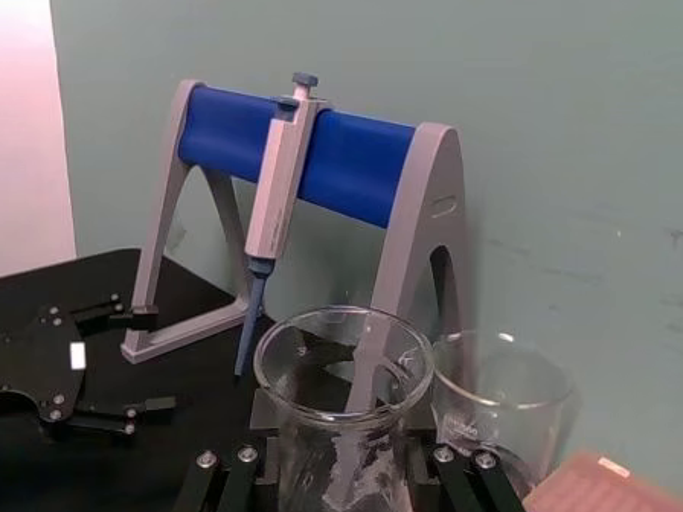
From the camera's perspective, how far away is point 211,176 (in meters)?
0.60

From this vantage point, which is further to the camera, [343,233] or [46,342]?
[343,233]

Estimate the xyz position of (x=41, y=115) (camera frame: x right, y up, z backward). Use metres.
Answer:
(-0.498, 0.234, -0.960)

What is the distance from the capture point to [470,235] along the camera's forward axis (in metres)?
0.48

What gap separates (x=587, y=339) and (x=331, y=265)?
25.7 centimetres

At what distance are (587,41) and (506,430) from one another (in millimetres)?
250

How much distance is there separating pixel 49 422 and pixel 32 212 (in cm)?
78.4

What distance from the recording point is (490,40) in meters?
0.43

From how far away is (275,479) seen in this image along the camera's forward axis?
13.9 cm

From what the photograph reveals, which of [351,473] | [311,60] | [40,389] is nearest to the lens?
[351,473]

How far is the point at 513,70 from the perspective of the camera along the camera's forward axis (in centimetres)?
42.0

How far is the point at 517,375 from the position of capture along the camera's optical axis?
44.5 cm

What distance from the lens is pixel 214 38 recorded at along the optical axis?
2.131ft

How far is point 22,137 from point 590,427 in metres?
0.92

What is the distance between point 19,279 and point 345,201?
510 millimetres

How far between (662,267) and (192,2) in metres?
0.55

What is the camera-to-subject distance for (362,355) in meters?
0.17

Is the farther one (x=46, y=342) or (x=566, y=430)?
(x=566, y=430)

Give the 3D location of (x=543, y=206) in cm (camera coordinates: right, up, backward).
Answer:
(14.3, 3.6, -43.2)

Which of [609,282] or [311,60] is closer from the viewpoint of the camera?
[609,282]

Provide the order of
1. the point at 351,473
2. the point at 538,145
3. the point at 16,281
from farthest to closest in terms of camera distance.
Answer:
the point at 16,281 → the point at 538,145 → the point at 351,473

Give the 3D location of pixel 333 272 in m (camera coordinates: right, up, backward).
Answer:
(-0.009, -0.016, -0.607)

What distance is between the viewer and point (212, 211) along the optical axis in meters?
0.74
